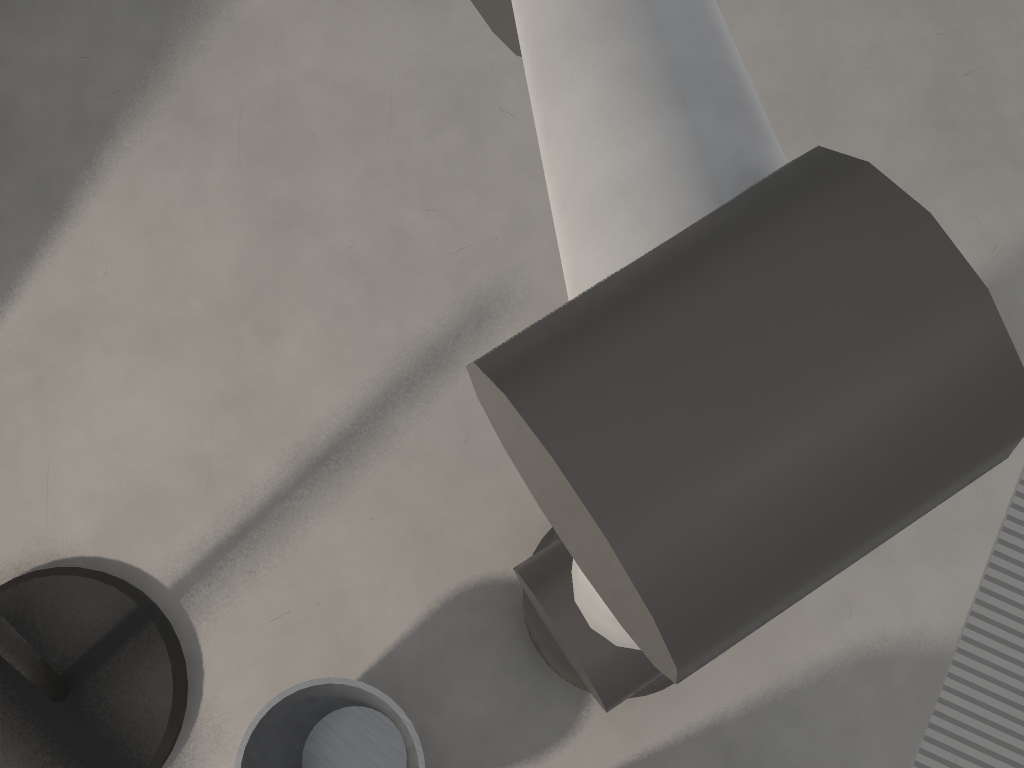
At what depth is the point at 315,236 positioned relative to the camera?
2.519 ft

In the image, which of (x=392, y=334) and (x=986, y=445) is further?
(x=392, y=334)

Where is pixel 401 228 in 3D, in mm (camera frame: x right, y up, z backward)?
(-68, 95, -769)

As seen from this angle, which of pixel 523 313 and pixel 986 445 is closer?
pixel 986 445

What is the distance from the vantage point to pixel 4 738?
26.98 inches

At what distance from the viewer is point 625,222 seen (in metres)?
0.29

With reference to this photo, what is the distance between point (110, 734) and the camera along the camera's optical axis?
68.6 cm

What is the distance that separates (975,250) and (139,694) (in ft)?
1.82

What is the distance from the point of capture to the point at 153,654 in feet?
2.28

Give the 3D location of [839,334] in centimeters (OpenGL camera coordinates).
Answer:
(6.3, 0.9, -24.1)

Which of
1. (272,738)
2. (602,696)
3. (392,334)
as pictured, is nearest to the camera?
(602,696)

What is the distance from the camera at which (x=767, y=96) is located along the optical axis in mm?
789

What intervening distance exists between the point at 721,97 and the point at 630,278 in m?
0.08

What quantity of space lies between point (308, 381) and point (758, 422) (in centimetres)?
53.8

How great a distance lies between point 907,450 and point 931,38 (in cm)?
62.9

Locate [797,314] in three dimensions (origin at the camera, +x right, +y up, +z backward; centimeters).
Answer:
(5.5, 1.3, -24.2)

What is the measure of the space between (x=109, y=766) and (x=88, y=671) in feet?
0.17

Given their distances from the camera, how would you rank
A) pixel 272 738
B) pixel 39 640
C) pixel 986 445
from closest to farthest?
pixel 986 445 → pixel 272 738 → pixel 39 640

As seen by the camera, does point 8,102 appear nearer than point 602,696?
No

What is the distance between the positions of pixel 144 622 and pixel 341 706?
0.391 ft

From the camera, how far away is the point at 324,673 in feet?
2.33

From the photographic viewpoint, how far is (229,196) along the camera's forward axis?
77.3 cm

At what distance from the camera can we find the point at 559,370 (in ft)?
0.81
